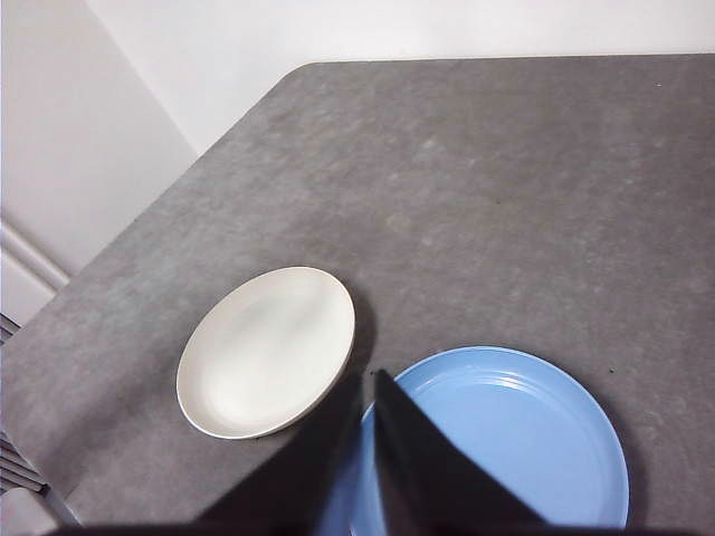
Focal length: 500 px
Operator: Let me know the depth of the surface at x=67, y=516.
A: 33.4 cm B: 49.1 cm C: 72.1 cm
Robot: B
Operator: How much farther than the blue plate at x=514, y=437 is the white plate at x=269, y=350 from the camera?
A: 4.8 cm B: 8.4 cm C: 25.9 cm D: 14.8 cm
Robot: D
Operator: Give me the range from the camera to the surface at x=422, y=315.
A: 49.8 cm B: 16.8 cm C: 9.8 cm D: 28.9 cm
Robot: A
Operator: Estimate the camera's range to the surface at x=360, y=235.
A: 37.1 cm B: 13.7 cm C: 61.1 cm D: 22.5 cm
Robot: C
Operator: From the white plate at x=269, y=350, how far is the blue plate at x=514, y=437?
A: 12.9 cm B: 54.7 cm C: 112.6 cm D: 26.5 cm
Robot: D
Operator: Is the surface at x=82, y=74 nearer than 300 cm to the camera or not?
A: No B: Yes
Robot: B
